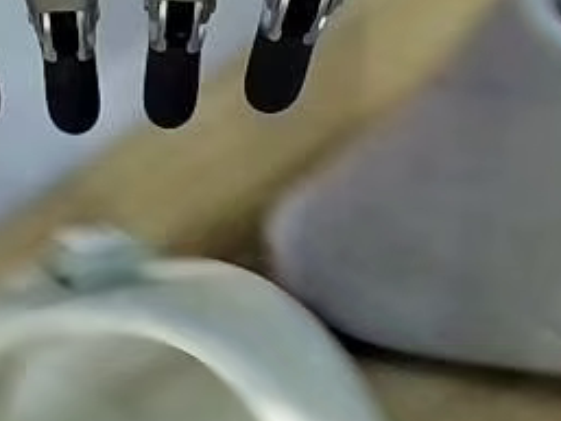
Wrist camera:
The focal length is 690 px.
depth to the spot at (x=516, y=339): 175 millimeters
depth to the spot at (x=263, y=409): 154 millimeters
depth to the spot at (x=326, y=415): 166 millimeters
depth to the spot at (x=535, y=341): 173 millimeters
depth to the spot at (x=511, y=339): 176 millimeters
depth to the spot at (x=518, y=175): 150 millimeters
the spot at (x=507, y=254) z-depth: 163 millimeters
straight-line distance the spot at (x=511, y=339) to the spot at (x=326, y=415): 47 millimeters
